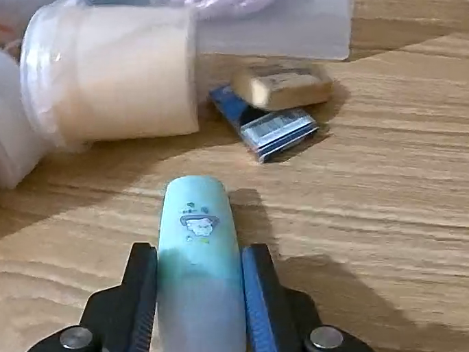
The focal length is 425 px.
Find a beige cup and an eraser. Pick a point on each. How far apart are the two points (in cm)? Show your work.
Beige cup: pixel (120, 71), depth ≈ 15.3 cm
Eraser: pixel (282, 84), depth ≈ 16.5 cm
Difference across the image ≈ 6.2 cm
Depth difference = 16.5 − 15.3 = 1.2 cm
Distance = √(difference across the image² + depth difference²) = √(6.2² + 1.2²) = 6.3 cm
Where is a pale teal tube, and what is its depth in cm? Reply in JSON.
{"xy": [200, 281], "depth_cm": 10.5}
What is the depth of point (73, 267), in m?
0.151
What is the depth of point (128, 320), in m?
0.082
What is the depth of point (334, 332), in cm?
7.5
